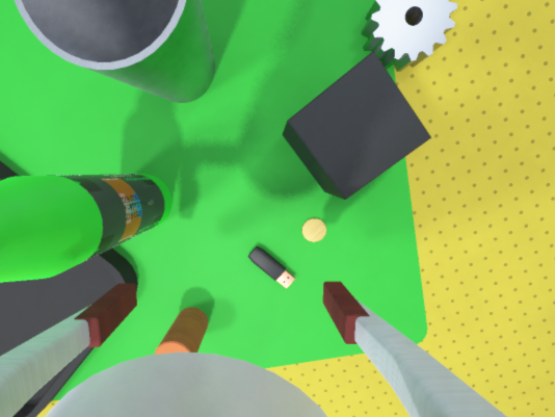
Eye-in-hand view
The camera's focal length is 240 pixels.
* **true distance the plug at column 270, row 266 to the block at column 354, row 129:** 5in
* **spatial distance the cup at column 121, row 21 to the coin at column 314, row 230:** 8in
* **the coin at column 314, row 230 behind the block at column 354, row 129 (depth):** 3in
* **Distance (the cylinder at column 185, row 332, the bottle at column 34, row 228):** 5in
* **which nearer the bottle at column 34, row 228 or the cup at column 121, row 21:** the bottle
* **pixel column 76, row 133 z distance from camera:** 8in
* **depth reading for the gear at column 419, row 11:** 7in
